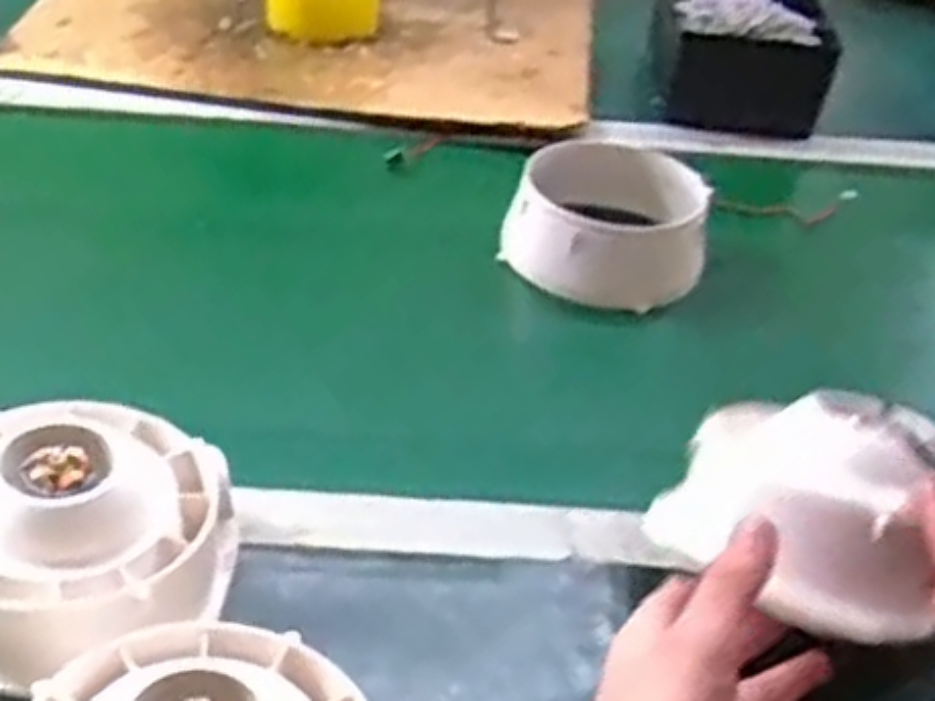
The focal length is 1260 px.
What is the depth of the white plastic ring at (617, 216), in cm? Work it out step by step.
Edges: (500, 227), (707, 227)
Real size ≈ 13.0 cm
Size in pixels = 707 - 500 = 207 px
Depth = focal length · real size / size in pixels = 1260 · 13.0 / 207 = 79.1 cm
